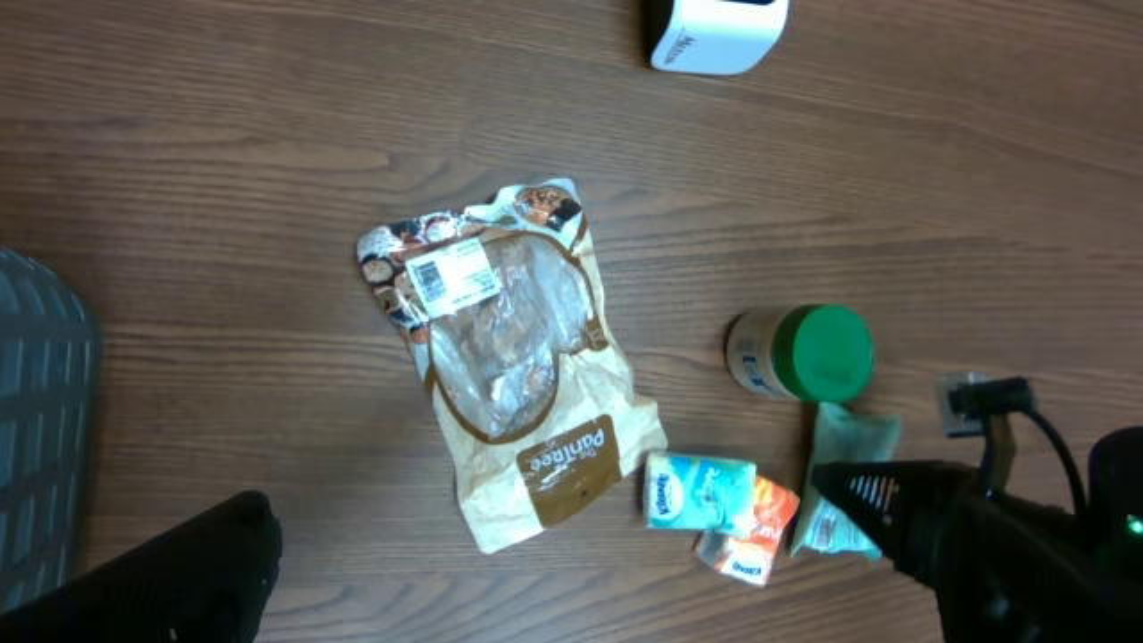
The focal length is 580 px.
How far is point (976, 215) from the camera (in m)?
0.532
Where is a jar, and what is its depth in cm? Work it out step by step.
Position in the image: (799, 350)
Edge pixels: (727, 354), (874, 354)
Span in pixels = 874 - 727 = 147 px
Real span ≈ 10.0 cm
Depth = focal length × real span / span in pixels = 580 × 10.0 / 147 = 39.5 cm
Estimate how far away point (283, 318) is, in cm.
36.7
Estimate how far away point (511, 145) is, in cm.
41.2
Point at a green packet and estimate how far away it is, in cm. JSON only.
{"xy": [854, 438], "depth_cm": 44.7}
